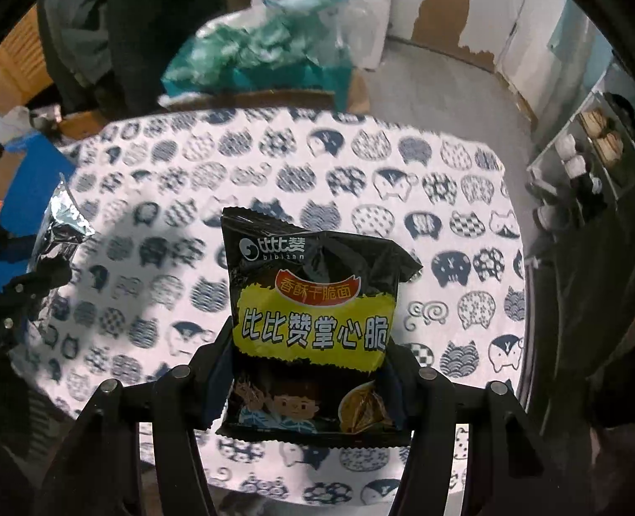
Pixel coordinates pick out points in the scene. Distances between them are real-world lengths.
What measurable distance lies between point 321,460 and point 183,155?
35.0 cm

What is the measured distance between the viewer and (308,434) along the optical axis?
7.9cm

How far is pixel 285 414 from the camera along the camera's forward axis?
0.081 m

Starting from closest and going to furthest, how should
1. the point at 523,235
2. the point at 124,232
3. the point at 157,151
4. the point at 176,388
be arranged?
1. the point at 176,388
2. the point at 124,232
3. the point at 157,151
4. the point at 523,235

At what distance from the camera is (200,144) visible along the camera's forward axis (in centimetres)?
26.5

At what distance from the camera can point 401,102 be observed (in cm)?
83.0

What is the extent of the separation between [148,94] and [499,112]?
4.530 feet

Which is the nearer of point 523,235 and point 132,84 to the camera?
point 132,84

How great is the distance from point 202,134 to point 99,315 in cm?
24.6

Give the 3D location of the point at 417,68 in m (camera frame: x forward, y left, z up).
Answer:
(0.931, -0.503, 0.921)

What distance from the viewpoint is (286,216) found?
25.0cm

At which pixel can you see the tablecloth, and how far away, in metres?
(439, 189), 0.248 metres

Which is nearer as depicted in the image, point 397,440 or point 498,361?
point 397,440

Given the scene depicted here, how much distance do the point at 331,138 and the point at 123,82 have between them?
0.438 meters

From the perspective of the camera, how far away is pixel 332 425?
3.12 inches

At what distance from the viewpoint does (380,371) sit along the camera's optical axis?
8.4cm

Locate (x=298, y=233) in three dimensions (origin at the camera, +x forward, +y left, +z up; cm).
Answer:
(9.8, 0.7, 0.9)

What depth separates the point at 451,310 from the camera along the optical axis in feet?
0.692

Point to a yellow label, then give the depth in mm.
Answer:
[315,322], 88 mm
